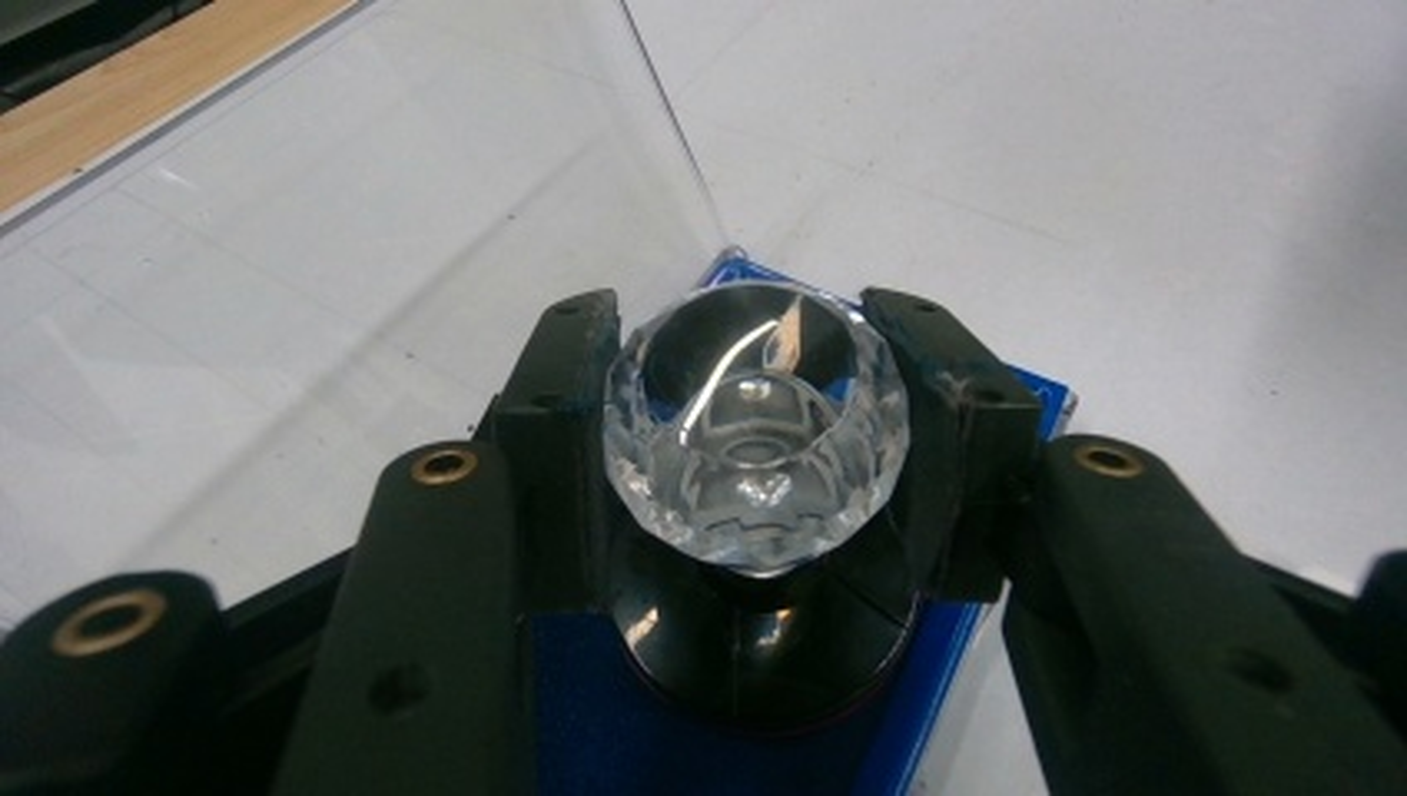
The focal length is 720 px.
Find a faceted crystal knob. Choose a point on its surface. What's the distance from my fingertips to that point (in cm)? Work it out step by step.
Where the fingertips would meet: pixel (736, 367), depth ≈ 10.8 cm
Faceted crystal knob: pixel (754, 389), depth ≈ 8.8 cm
Forward = object depth − fingertip depth = 8.8 − 10.8 = -2.0 cm
Right of the fingertips ≈ 0.1 cm
Down from the fingertips ≈ 0.3 cm
Total distance = √(forward² + right² + down²) = √((-2.0)² + 0.1² + 0.3²) = 2.0 cm
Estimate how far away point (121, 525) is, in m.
0.16
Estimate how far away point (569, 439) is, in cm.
8.0
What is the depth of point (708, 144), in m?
0.23
